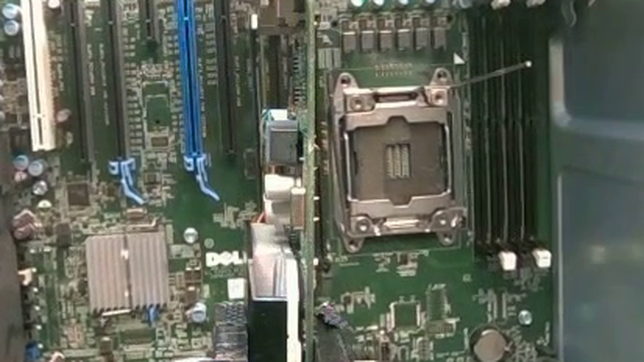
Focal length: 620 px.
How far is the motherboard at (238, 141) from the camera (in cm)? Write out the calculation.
True span ~ 30.3 cm
Edges: (13, 157), (544, 120)
Apparent span = sqrt((544 - 13)**2 + (157 - 120)**2) = 532 px
Distance = focal length * true span / apparent span = 620 * 30.3 / 532 = 35.3 cm
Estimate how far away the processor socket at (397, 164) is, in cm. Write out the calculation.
True span ~ 8.3 cm
Edges: (393, 88), (401, 233)
Apparent span = sqrt((401 - 393)**2 + (233 - 88)**2) = 145 px
Distance = focal length * true span / apparent span = 620 * 8.3 / 145 = 35.5 cm
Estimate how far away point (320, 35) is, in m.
0.347
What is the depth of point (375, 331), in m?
0.360
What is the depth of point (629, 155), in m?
0.293
